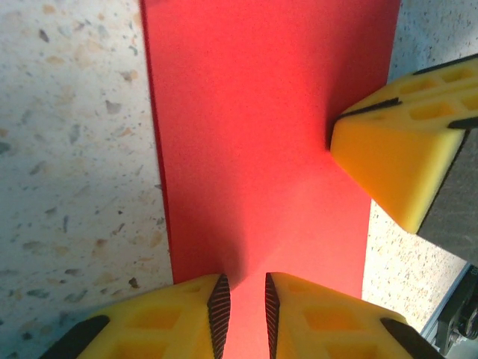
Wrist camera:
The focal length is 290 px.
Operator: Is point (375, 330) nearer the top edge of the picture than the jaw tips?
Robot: no
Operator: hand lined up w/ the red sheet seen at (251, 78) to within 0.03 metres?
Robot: no
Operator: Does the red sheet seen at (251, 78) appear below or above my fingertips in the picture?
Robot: above
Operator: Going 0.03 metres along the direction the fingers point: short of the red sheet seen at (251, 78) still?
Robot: no
